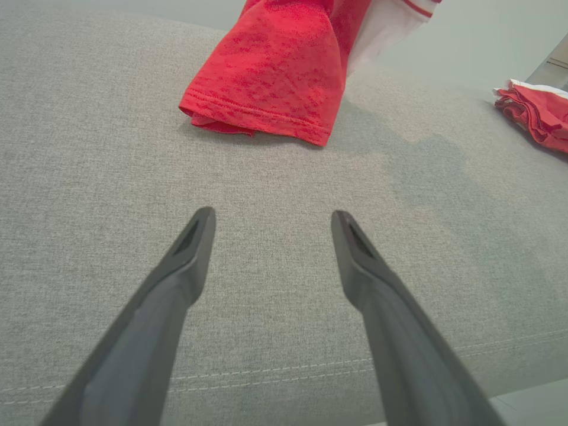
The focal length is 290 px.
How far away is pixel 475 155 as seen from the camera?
364mm

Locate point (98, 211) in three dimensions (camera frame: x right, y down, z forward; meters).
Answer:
(-0.125, -0.001, 0.184)

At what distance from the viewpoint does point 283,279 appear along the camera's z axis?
0.20m

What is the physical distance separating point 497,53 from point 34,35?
1182 millimetres

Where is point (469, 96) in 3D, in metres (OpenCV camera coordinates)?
(0.325, -0.204, 0.515)

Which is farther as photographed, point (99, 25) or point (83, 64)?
point (99, 25)

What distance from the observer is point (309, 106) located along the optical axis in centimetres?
26.0

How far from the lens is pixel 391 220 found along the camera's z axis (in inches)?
10.23

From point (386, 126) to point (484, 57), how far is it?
0.86m

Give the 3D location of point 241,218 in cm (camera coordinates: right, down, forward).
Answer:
(-3.2, 0.4, 21.5)

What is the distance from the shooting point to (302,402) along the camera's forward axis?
18.2cm

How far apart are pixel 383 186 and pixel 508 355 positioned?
173 millimetres

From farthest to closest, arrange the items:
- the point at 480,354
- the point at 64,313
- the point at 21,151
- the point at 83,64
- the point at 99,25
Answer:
the point at 99,25
the point at 83,64
the point at 480,354
the point at 21,151
the point at 64,313

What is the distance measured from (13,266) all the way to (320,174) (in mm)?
231

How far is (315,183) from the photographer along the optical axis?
255 millimetres

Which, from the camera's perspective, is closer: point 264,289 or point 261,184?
point 264,289

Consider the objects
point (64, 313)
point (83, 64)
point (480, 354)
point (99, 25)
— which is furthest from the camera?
point (99, 25)

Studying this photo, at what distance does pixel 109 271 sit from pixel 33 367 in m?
0.06

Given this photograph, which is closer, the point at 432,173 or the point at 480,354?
the point at 480,354

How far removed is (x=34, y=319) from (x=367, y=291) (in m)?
0.18

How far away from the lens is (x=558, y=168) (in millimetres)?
431

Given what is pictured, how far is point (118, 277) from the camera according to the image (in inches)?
6.68

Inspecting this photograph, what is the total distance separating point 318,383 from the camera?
0.19 m
